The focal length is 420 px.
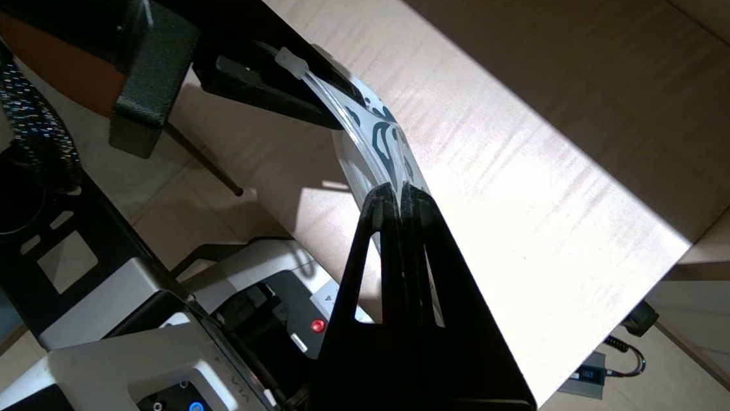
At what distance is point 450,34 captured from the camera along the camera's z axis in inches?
14.48

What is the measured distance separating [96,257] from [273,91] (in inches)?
17.03

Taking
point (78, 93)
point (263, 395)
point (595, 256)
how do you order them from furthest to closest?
point (78, 93) → point (263, 395) → point (595, 256)

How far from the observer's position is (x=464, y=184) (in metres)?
0.335

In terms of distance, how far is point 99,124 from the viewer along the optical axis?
1.292 metres

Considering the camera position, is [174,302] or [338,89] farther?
[174,302]

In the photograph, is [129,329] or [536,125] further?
[129,329]

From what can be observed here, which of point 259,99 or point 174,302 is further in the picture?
point 174,302

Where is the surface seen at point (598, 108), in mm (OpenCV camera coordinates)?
(186, -77, 335)

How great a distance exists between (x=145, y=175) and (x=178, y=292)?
34.42 inches

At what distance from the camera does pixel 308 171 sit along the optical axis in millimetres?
353

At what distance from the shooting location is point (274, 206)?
0.355 m

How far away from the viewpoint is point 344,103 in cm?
18.8

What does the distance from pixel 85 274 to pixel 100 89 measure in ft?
1.284

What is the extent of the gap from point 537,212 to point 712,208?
0.123m

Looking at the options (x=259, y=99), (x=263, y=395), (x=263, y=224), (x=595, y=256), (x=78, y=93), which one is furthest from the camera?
(x=263, y=224)

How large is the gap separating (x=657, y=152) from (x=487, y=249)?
15.0cm

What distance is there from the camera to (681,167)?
0.315 metres

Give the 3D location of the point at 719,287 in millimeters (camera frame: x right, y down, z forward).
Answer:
(576, 134, 675)

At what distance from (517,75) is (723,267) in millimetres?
199

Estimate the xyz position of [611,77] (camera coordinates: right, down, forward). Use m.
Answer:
(0.200, -0.104, 0.340)

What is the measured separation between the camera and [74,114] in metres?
1.312

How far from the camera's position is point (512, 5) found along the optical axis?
0.368 m
